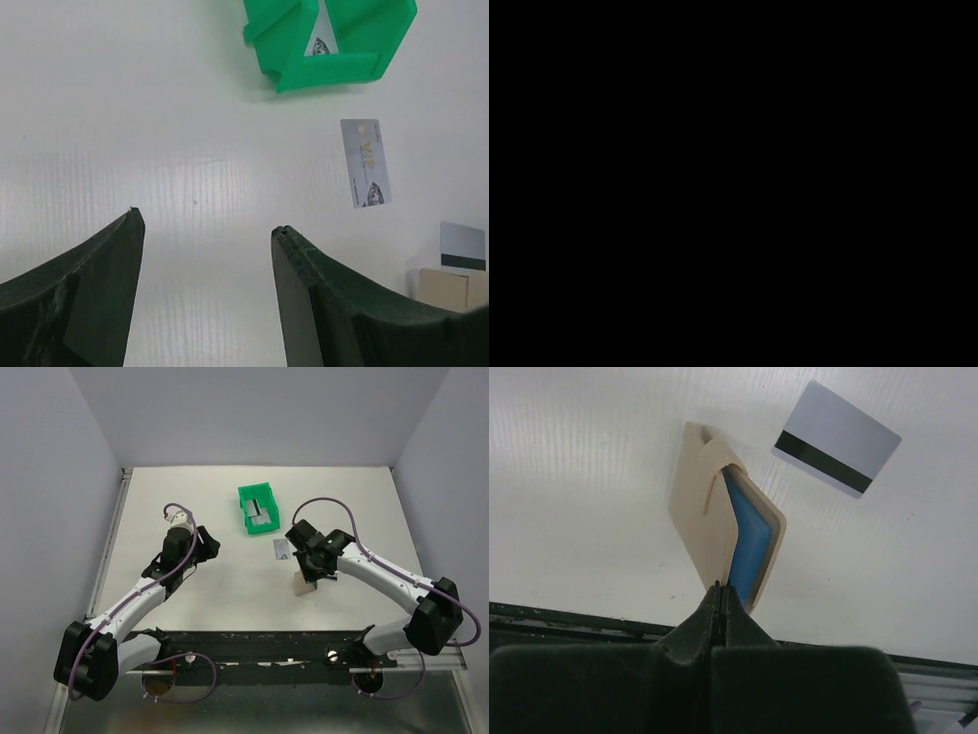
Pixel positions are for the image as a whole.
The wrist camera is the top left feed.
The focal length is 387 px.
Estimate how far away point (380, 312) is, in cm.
6.6
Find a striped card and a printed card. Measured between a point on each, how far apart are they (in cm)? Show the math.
Striped card: at (462, 245), depth: about 43.1 cm
Printed card: at (365, 162), depth: about 37.3 cm
Gap in the image plane: about 15.9 cm
Depth gap = 43.1 - 37.3 = 5.8 cm
Straight-line distance = sqrt(gap in the image plane^2 + depth gap^2) = sqrt(15.9^2 + 5.8^2) = 16.9 cm
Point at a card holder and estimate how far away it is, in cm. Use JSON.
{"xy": [456, 289], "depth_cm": 33.3}
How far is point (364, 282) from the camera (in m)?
0.089
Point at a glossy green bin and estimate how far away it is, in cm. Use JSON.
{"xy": [368, 4], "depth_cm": 33.8}
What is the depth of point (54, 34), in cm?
25.0
